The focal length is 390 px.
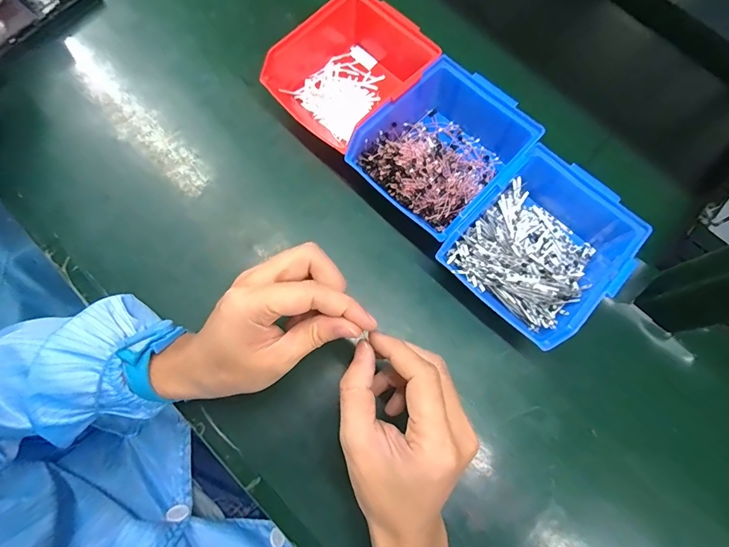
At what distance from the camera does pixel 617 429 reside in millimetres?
344

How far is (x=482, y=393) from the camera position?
1.133 feet

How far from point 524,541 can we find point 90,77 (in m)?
0.604

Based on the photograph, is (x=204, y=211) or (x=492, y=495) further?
(x=204, y=211)

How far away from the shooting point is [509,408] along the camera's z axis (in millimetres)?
343

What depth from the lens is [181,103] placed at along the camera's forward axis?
0.413 m

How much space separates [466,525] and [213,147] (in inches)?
16.46

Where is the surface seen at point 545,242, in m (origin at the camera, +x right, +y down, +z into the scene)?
(0.175, -0.030, 0.377)

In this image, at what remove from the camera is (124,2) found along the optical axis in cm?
44.6

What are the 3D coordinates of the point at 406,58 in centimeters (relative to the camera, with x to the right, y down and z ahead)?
(4.7, -23.8, 43.3)

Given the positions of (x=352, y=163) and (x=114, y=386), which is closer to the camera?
(x=114, y=386)

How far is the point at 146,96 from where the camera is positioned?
41.5cm

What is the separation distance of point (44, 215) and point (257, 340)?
0.285 metres

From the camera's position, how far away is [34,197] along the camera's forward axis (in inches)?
14.89

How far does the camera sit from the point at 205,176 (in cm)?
39.2

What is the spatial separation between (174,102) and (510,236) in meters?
0.373

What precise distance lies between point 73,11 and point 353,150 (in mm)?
367

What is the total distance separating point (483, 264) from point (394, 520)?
0.209m

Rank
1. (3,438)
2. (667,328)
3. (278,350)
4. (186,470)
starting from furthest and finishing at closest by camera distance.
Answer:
(186,470) → (667,328) → (3,438) → (278,350)

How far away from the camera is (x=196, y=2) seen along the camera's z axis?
0.455 m

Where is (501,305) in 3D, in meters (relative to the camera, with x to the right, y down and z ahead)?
(0.121, 0.028, 0.344)

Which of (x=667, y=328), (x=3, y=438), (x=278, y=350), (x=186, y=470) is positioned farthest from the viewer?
(x=186, y=470)

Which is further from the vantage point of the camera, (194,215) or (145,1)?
(145,1)
